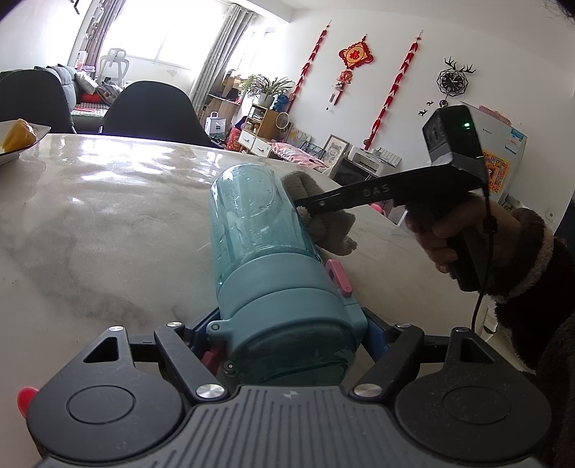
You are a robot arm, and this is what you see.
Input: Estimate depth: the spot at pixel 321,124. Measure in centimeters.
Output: 279.4 centimeters.
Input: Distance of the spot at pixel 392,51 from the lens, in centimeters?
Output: 208.2 centimeters.
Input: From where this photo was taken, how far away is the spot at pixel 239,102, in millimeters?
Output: 3700 millimeters.
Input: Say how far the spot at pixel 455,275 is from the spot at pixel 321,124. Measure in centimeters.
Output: 291.9 centimeters.
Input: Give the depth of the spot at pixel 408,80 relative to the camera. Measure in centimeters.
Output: 204.8 centimeters.
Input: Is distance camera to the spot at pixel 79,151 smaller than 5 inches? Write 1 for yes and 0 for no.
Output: 0
